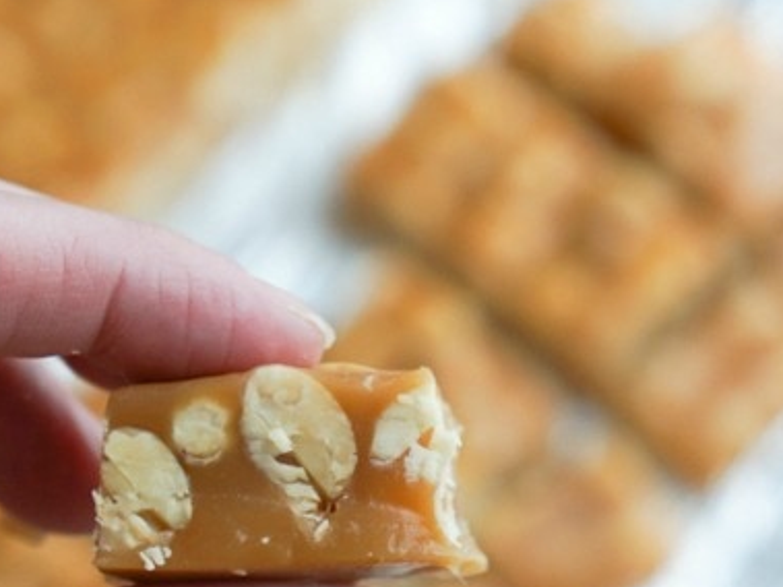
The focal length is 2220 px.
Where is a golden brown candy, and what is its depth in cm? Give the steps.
Pixel: (282, 476)
Endpoints: (104, 480), (451, 472)
Span in the image = √((451 − 104)² + (480 − 472)²) = 347 px
True span ≈ 3.0 cm
Distance from the camera = focal length × true span ÷ span in the image = 2220 × 3.0 ÷ 347 = 19.2 cm
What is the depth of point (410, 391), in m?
0.190
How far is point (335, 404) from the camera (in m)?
0.191
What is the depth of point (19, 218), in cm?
20.4
